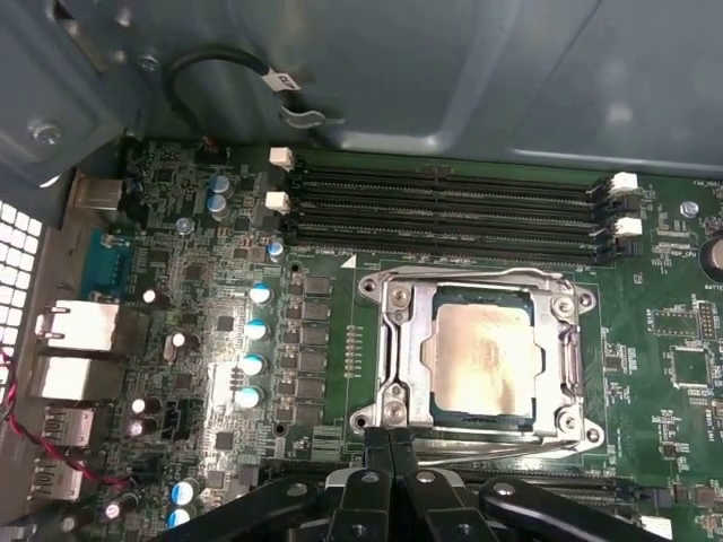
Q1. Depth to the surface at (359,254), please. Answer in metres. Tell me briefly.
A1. From the lens, the surface at (359,254) is about 0.195 m away.

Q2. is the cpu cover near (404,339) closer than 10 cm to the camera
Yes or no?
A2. No.

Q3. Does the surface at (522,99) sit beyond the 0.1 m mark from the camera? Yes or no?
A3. Yes.

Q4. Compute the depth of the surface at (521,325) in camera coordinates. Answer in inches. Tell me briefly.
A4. Relative to the camera, the surface at (521,325) sits at a depth of 7.2 in.

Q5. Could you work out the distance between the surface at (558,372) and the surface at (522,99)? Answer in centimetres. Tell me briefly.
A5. The distance of the surface at (558,372) from the surface at (522,99) is about 10.7 cm.

